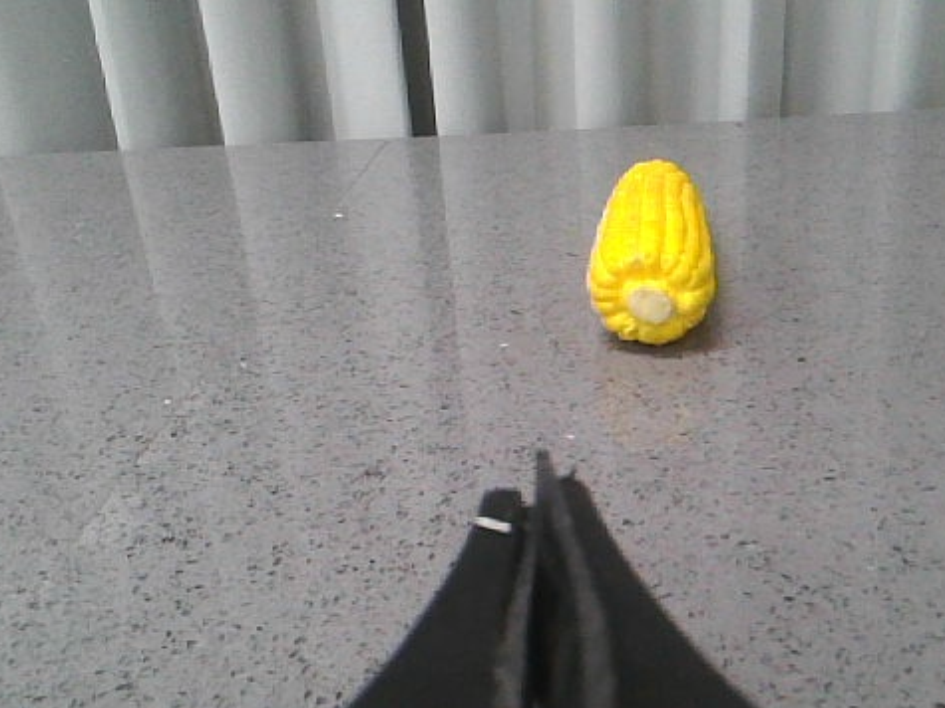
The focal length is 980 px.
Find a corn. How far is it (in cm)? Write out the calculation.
Location: (651, 253)
Edge pixels: (591, 252), (715, 252)
Size in pixels = 715 - 591 = 124 px
Actual size ~ 5.0 cm
Depth = focal length * actual size / size in pixels = 980 * 5.0 / 124 = 39.5 cm
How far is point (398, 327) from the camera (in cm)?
43.3
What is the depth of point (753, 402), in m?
0.349
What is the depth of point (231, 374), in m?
0.401
